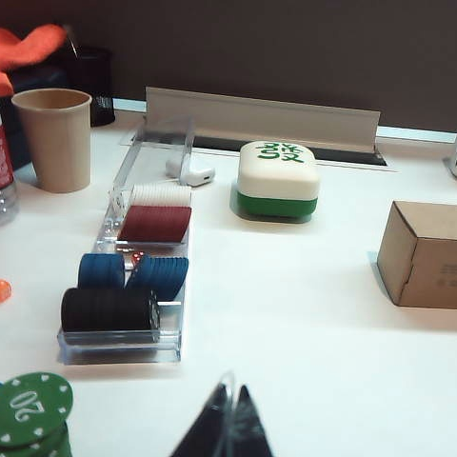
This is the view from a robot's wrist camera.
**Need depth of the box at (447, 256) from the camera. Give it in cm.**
33.8cm

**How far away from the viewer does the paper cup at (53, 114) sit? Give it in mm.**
417mm

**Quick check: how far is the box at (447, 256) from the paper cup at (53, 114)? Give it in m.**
0.379m

